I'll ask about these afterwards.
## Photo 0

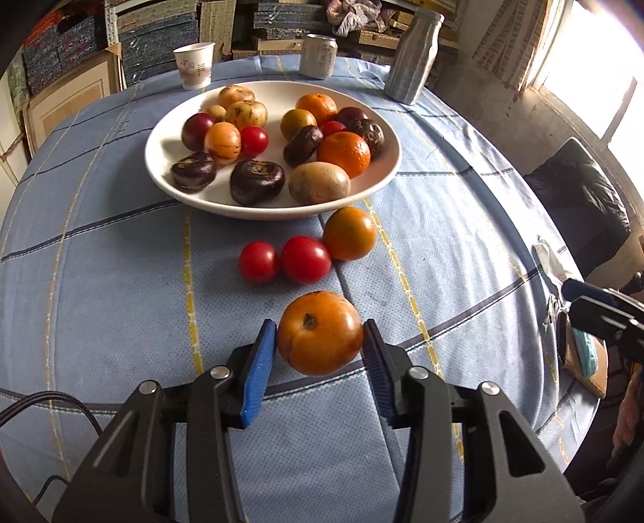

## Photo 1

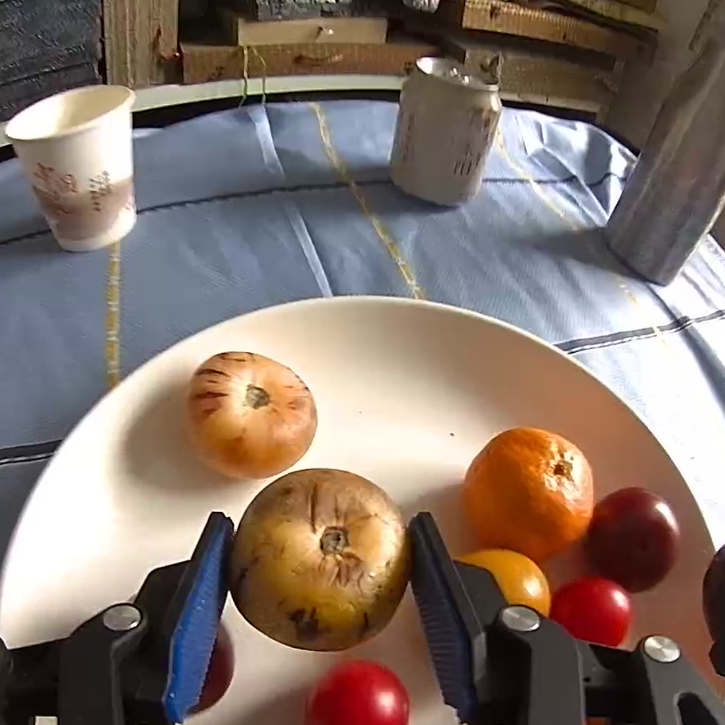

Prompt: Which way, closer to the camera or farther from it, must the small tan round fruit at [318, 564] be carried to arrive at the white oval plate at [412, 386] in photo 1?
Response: farther

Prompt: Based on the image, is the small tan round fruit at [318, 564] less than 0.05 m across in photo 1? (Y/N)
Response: Y

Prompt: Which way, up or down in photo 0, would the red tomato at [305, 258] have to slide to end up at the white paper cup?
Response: up

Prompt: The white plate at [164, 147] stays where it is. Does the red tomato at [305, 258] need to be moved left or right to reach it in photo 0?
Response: left

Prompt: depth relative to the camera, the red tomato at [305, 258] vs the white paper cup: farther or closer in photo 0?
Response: closer

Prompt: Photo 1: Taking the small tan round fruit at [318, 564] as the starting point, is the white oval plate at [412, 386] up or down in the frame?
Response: up

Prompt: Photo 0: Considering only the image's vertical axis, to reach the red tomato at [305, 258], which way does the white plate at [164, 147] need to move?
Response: down

